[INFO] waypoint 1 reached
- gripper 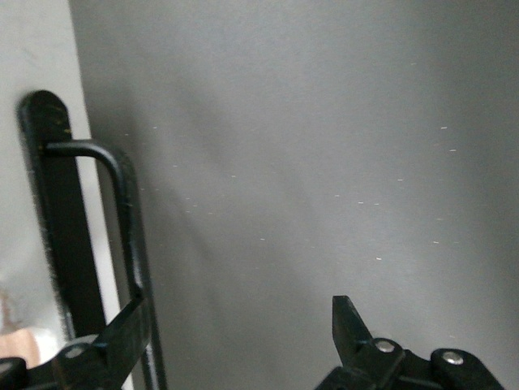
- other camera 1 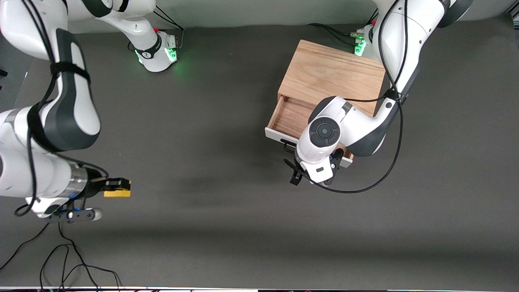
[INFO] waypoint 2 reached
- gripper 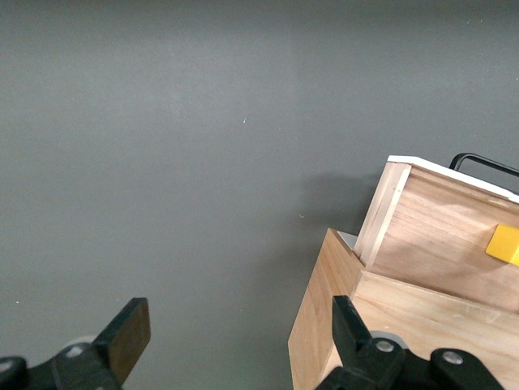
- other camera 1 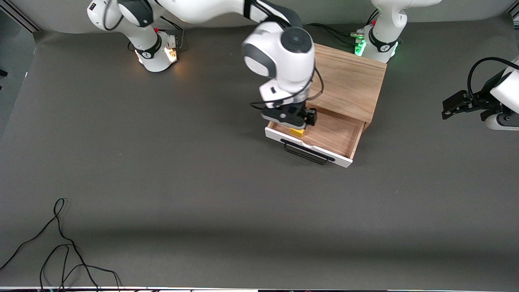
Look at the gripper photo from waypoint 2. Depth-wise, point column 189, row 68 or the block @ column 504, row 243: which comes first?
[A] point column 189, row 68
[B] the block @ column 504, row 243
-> B
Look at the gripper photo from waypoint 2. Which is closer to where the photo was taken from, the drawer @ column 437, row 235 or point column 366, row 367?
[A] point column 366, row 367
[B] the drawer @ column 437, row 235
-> A
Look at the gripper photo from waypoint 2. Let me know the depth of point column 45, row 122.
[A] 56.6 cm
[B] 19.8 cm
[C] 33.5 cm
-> A
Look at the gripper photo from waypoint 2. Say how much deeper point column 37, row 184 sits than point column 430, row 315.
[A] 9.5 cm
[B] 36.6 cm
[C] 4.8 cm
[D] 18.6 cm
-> D
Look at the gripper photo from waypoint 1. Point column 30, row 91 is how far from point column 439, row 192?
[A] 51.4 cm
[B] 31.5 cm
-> B
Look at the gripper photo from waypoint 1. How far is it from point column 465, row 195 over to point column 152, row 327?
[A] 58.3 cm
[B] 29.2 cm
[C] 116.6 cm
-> B
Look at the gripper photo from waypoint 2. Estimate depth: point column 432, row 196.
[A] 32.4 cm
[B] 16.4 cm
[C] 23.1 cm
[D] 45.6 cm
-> D
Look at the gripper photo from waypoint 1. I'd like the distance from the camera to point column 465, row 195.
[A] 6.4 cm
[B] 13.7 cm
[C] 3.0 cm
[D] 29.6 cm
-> D
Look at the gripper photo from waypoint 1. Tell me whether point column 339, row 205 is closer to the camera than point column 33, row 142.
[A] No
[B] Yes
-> A
